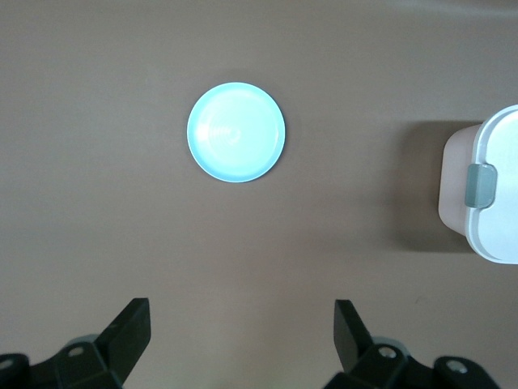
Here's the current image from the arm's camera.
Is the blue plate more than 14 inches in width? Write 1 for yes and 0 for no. 0
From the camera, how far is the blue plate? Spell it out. Twenty-four inches
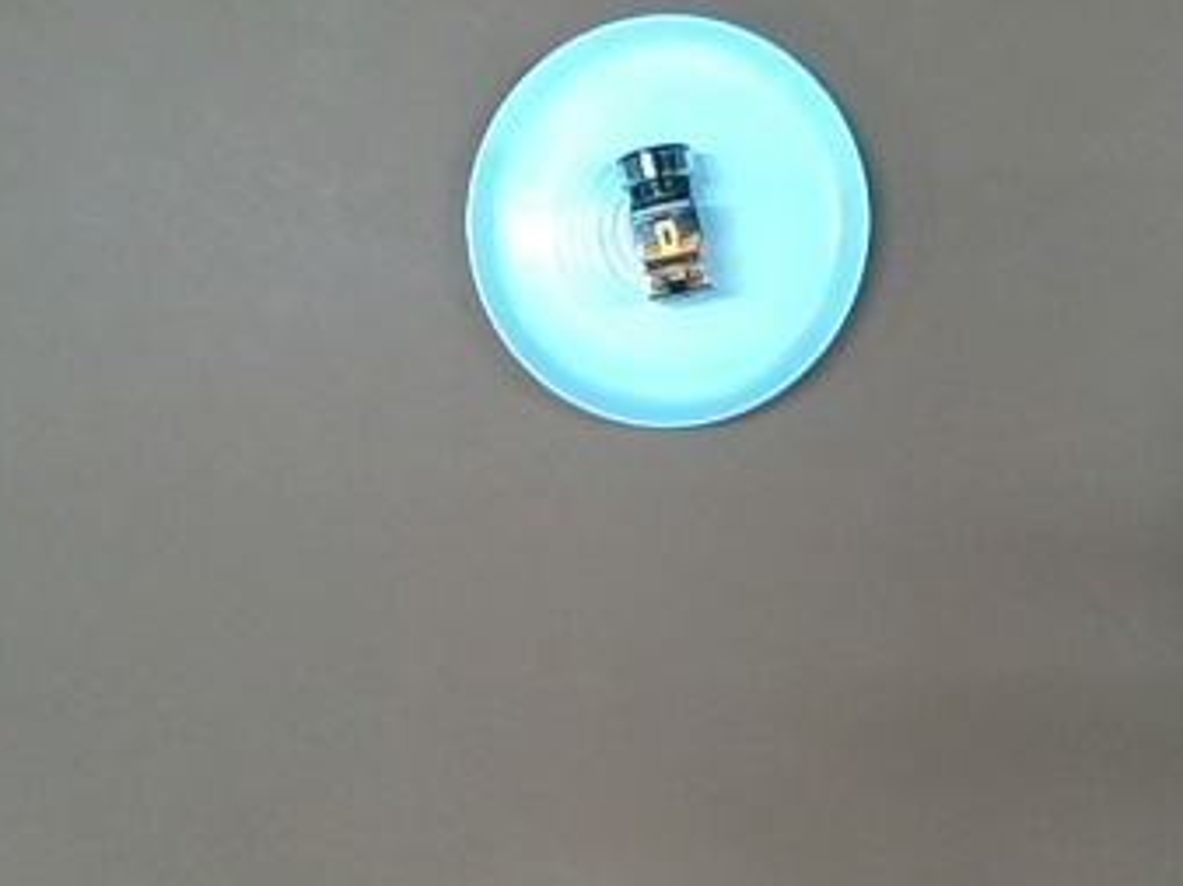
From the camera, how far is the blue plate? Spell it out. Twenty-five inches
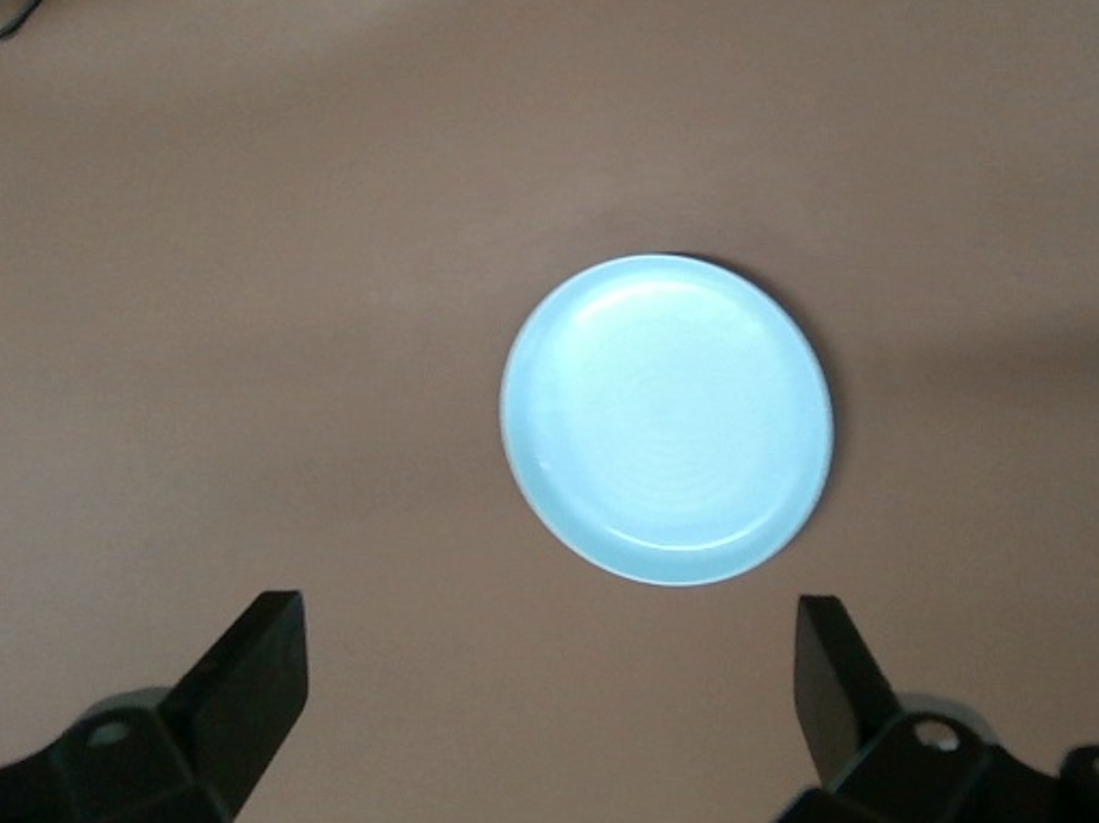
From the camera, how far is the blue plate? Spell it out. Eighteen inches
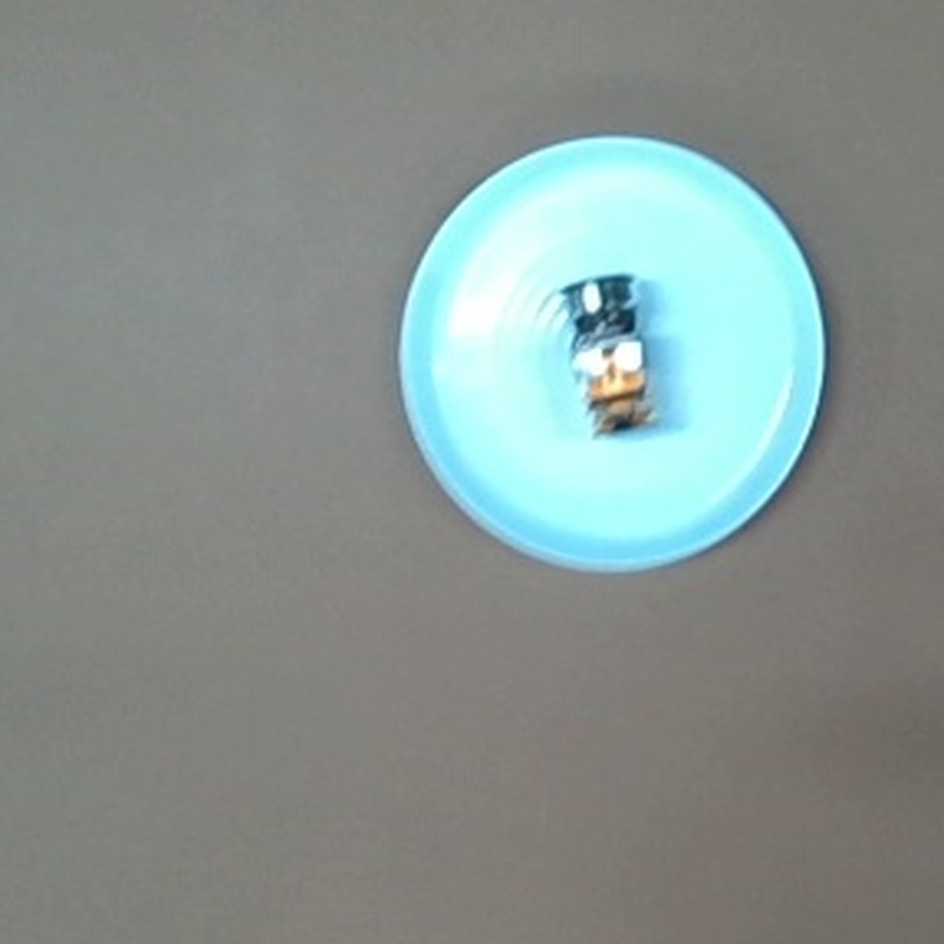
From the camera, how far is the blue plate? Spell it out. Twenty-two inches
